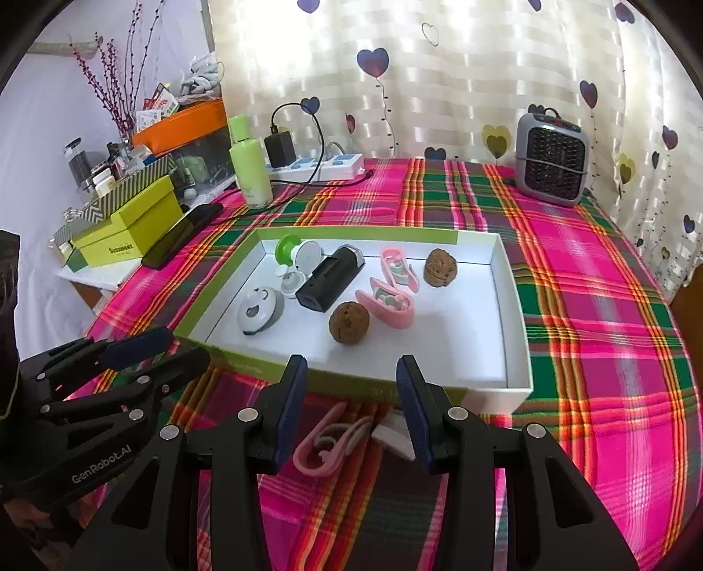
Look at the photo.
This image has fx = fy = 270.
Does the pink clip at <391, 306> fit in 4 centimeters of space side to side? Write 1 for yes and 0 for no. 1
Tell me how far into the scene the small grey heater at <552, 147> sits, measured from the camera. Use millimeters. 250 millimeters.
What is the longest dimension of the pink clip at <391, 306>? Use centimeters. 5 centimeters.
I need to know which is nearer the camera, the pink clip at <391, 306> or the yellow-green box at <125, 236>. The pink clip.
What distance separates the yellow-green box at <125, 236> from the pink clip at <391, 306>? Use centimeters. 45 centimeters.
